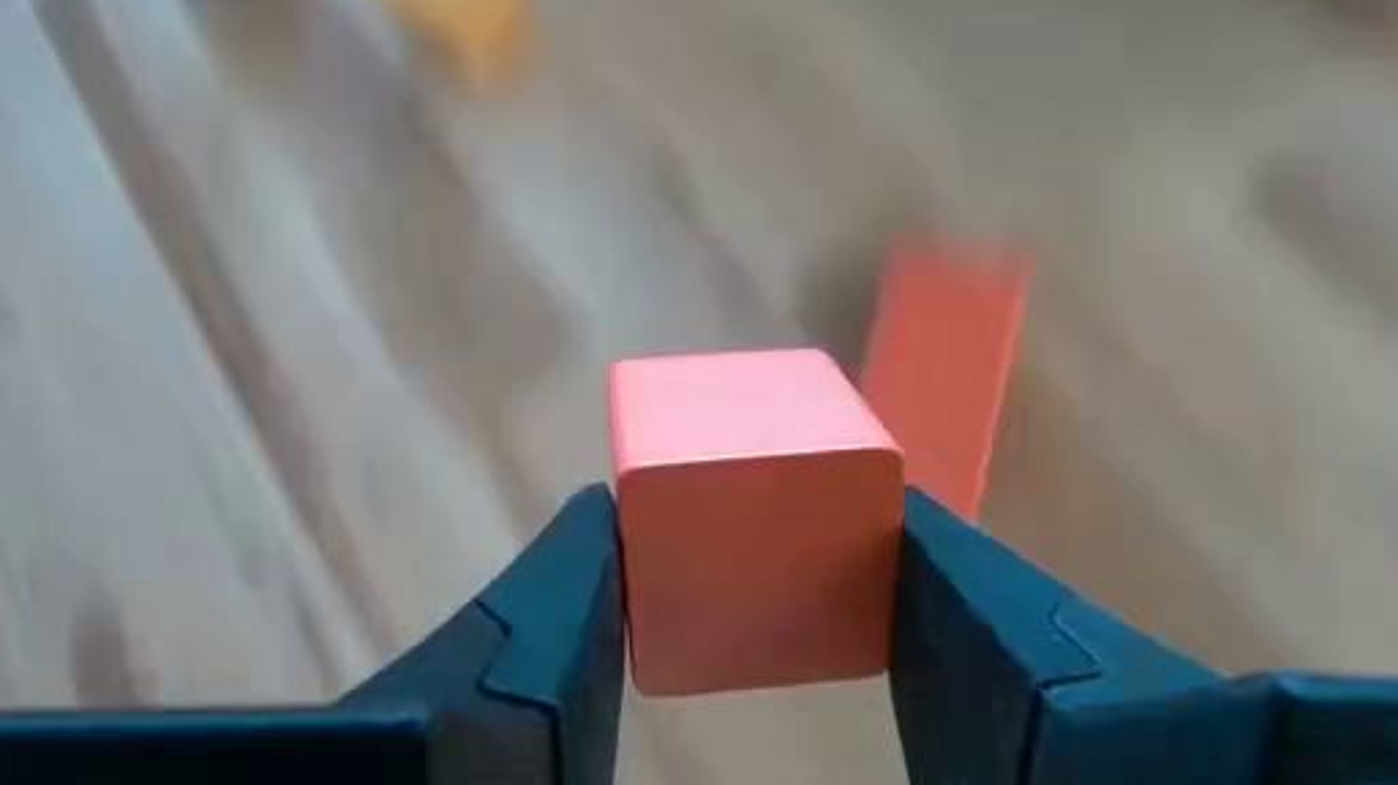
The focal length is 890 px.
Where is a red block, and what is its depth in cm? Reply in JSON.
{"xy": [756, 451], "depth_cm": 8.7}
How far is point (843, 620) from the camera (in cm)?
9.2
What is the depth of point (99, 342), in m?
0.254
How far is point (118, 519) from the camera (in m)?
0.238
